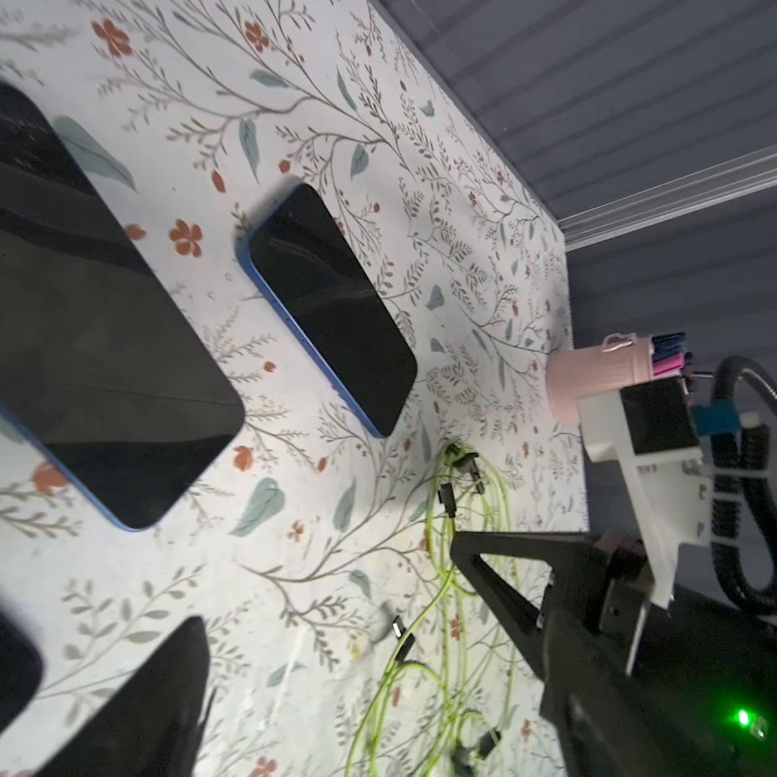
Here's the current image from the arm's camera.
What side-to-side motion aligns the claw with the phone at (298, 260)? 0.041m to the left
How far is the phone at (298, 260) from me, looking through this camera? About 0.241m
